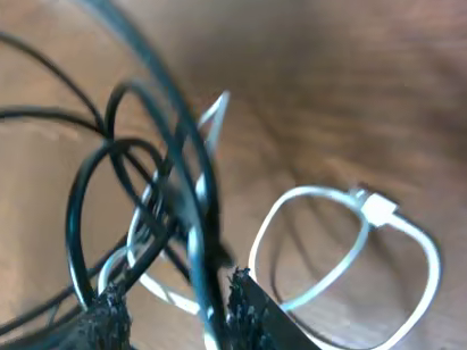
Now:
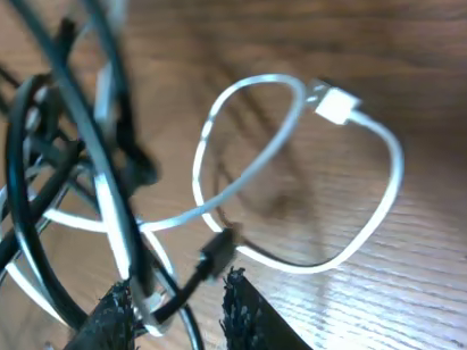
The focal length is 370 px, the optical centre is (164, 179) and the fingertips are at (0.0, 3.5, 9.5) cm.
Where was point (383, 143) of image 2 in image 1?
[420, 249]
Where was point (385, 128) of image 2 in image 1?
[423, 234]
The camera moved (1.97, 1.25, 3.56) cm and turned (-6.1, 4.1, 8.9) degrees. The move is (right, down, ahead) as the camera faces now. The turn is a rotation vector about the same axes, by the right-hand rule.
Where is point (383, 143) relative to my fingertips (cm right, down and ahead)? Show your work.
Match in image 1: (420, 249)
Lens distortion: small
With the camera's turn undone = (420, 249) rotated by (6.1, -4.1, -8.9) degrees = (385, 171)
Shift in y = 171 − 143 = 28 px
Pixels from centre = 171 − 179 = -8 px
Depth = (focal length × move down − pixels from centre × move ahead) ÷ shift = (370 × 1.25 − (-8) × 3.56) ÷ 28 = (462.5 − (-28.48)) ÷ 28 = 490.98 ÷ 28 = 17.5 cm
Right of the camera = (x − centre x) × depth ÷ focal length = (383 − 164) × 17.5 ÷ 370 = 10.4 cm
Down from the camera = (y − centre y) × depth ÷ focal length = (143 − 179) × 17.5 ÷ 370 = -1.7 cm
From the fingertips = (right, down, depth) − fingertips = (10.4, -1.7, 17.5) − (0.0, 3.5, 9.5) = (10.4, -5.2, 8.0) cm
If I closed now, would that point be between the fingertips? no
